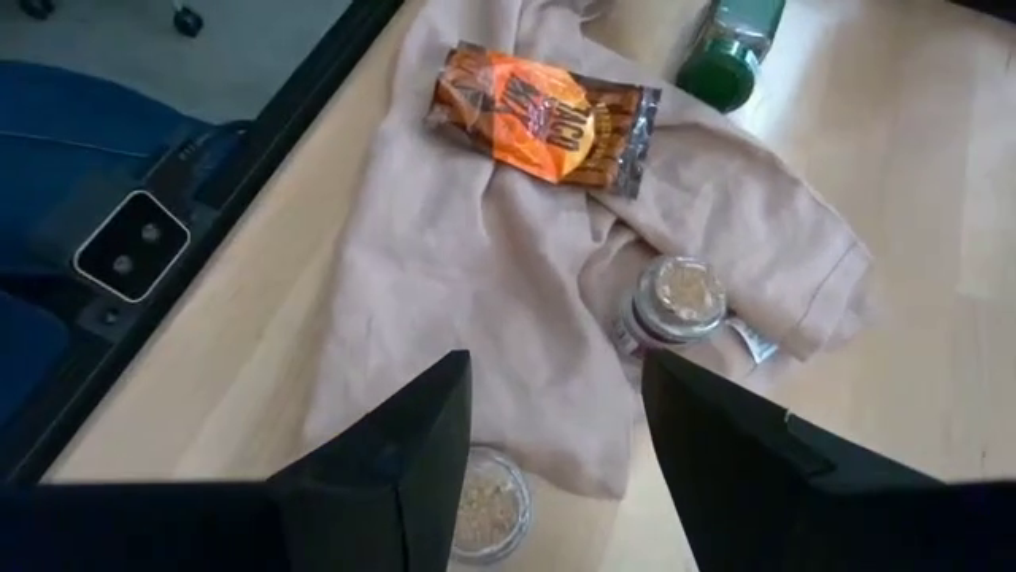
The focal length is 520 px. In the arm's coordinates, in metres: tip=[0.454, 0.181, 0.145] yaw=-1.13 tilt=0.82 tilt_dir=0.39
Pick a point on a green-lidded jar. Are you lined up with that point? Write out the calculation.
Green-lidded jar: at (718, 73)
Going straight down, the gripper lands at: (517, 454)
Gap right in the image ≈ 0.117 m
Gap up in the image ≈ 0.210 m
Image right, in the arm's axes = (cos(yaw), sin(yaw)) = (cos(-1.13), sin(-1.13)) = (0.427, -0.904)
Image up, in the arm's axes = (-sin(yaw), cos(yaw)) = (0.904, 0.427)
Move = gap right × image right + gap up × image up = 0.117 × (0.427, -0.904) + 0.210 × (0.904, 0.427) = (0.240, -0.016) m
Goal = tip + move = (0.454, 0.181) + (0.240, -0.016) = (0.694, 0.165) m
Length of the move = √(0.240² + (-0.016)²) = 0.241 m
Lined up (within 0.02 m)? 0.241 ≥ 0.02, so no
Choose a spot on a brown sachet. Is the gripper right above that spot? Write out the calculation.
Brown sachet: at (559, 121)
Going straight down, the gripper lands at: (517, 454)
Gap right in the image ≈ 0.024 m
Gap up in the image ≈ 0.181 m
Image right, in the arm's axes = (cos(yaw), sin(yaw)) = (cos(-1.13), sin(-1.13)) = (0.427, -0.904)
Image up, in the arm's axes = (-sin(yaw), cos(yaw)) = (0.904, 0.427)
Move = gap right × image right + gap up × image up = 0.024 × (0.427, -0.904) + 0.181 × (0.904, 0.427) = (0.174, 0.056) m
Goal = tip + move = (0.454, 0.181) + (0.174, 0.056) = (0.628, 0.237) m
Length of the move = √(0.174² + 0.056²) = 0.183 m
Lined up (within 0.02 m)? 0.183 ≥ 0.02, so no
